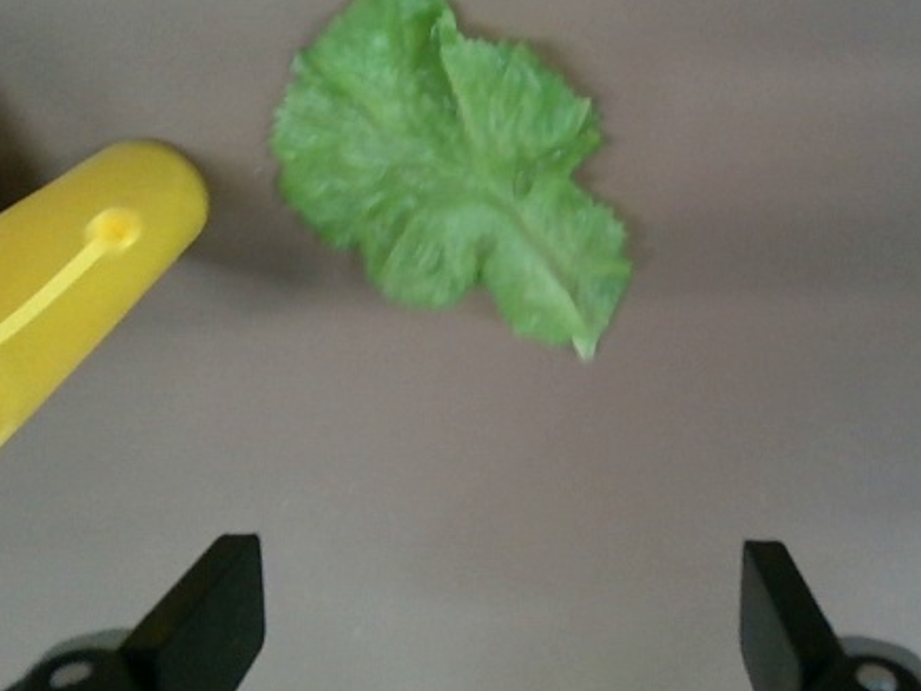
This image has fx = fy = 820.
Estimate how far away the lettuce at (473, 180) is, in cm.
31.8
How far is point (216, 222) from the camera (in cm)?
33.3
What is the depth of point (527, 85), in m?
0.288
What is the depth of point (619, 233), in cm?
32.6
